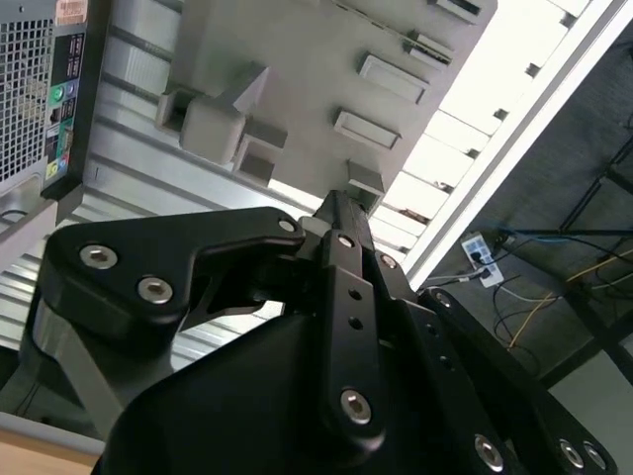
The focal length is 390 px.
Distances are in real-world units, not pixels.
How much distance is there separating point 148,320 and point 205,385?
0.015 metres

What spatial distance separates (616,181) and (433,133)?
3.786ft

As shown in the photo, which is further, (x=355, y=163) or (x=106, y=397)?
(x=355, y=163)

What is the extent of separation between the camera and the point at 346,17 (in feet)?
0.970

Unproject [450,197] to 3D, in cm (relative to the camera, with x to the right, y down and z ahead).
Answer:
(13.2, -3.7, 38.1)

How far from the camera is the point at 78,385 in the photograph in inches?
2.76

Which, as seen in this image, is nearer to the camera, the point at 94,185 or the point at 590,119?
the point at 94,185

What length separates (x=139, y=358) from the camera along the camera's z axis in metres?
0.071

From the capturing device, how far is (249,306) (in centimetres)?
10.9

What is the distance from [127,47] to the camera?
0.320 m

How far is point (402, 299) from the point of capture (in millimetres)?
110

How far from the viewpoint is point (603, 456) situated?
3.27 inches

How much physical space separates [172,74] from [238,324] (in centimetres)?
28.9

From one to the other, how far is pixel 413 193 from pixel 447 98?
92 mm

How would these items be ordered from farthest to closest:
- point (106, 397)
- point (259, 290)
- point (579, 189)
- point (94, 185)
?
1. point (579, 189)
2. point (94, 185)
3. point (259, 290)
4. point (106, 397)

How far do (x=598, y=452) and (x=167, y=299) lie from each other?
0.095m

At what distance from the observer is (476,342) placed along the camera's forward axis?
0.344 feet

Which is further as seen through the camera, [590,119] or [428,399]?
[590,119]

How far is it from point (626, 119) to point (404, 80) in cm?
119.0

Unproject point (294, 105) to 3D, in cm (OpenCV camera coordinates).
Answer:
(-1.8, -11.1, 33.3)

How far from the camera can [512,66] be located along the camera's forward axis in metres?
0.318

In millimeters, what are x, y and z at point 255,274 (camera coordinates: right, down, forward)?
(-16, 11, 107)

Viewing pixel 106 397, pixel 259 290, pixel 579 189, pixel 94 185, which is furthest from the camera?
pixel 579 189
